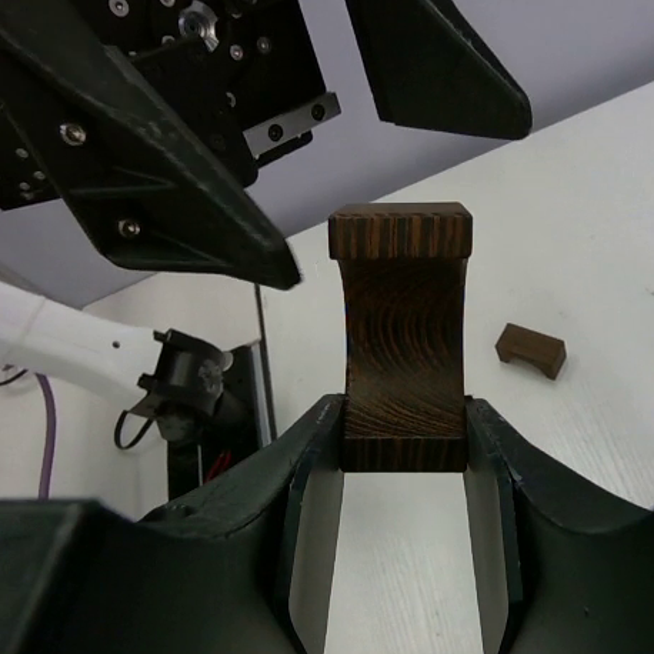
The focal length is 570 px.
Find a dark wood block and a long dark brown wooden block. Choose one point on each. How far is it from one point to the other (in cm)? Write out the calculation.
Dark wood block: pixel (524, 344), depth: about 53.4 cm
Long dark brown wooden block: pixel (400, 253), depth: about 12.5 cm
Offset in the image plane: about 12.0 cm
Depth offset = 53.4 - 12.5 = 40.9 cm
Total distance = sqrt(offset in the image plane^2 + depth offset^2) = sqrt(12.0^2 + 40.9^2) = 42.6 cm
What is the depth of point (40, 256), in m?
0.745
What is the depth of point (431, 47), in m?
0.178
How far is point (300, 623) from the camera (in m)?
0.083
